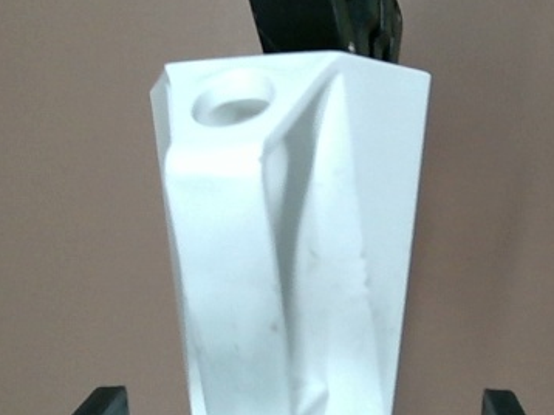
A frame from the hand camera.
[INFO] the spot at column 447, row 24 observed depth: 24.0 in
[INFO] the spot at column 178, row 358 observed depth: 22.9 in
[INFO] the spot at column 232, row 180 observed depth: 6.4 in
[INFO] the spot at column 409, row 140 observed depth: 8.2 in
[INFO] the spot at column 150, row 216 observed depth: 23.8 in
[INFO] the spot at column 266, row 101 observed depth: 7.1 in
